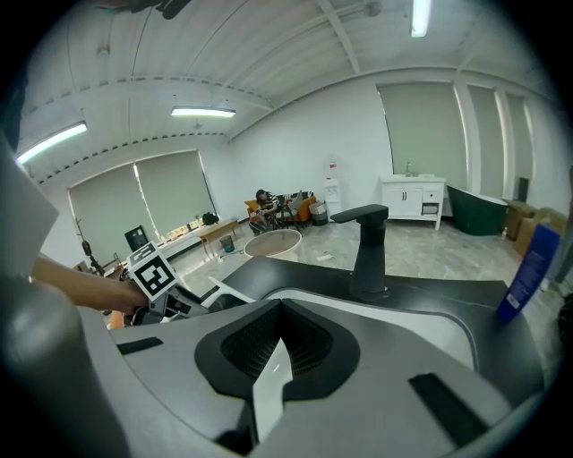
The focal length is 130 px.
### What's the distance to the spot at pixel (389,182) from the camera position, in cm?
161 cm

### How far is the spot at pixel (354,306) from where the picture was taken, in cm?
23 cm

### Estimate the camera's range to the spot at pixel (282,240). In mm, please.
1592 mm

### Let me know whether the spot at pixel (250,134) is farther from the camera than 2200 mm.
yes

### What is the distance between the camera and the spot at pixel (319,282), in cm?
32 cm

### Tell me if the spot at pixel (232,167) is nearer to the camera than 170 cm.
no

